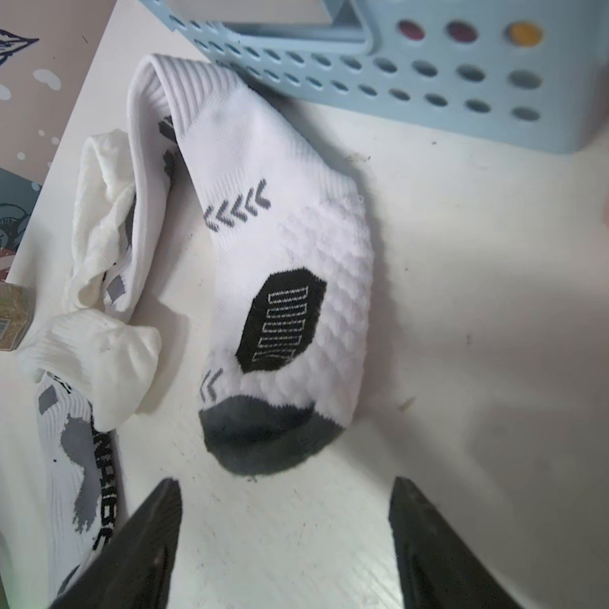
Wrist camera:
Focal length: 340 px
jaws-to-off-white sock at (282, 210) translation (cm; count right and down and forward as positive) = (0, -5, 10)
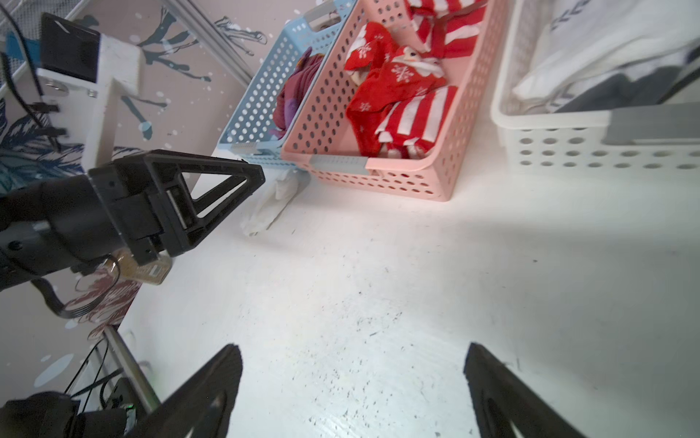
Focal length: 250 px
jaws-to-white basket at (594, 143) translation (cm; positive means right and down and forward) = (17, -5, 11)
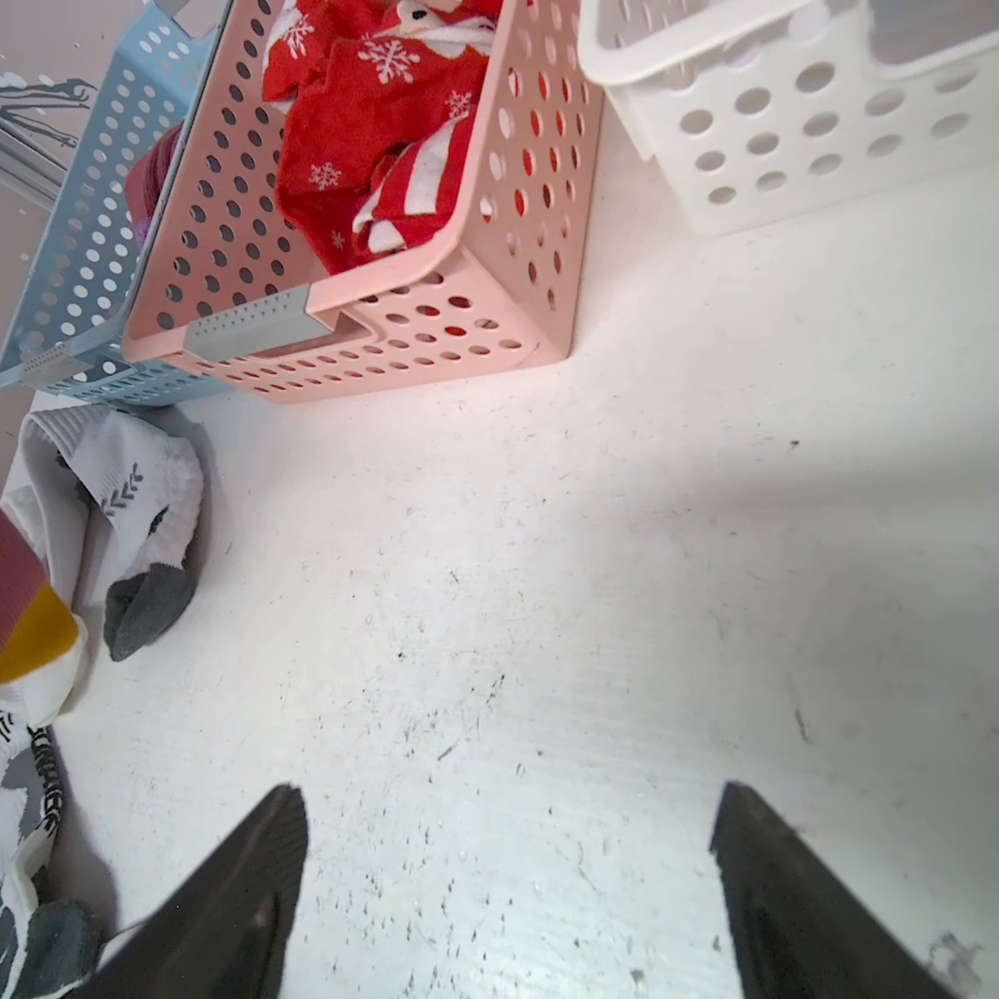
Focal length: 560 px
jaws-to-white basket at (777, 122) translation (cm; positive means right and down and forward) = (7, -10, 12)
